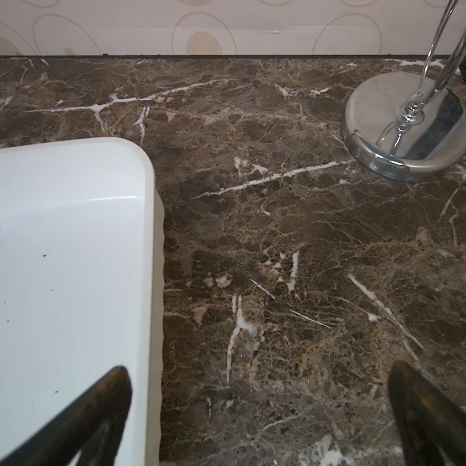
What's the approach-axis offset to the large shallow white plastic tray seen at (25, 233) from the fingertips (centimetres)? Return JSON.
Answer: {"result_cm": 18.5}
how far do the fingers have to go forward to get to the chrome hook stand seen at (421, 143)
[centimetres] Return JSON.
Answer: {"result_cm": 23.8}
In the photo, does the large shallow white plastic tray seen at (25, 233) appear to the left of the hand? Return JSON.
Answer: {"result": true}
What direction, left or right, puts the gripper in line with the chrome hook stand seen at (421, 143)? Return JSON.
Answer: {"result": "right"}
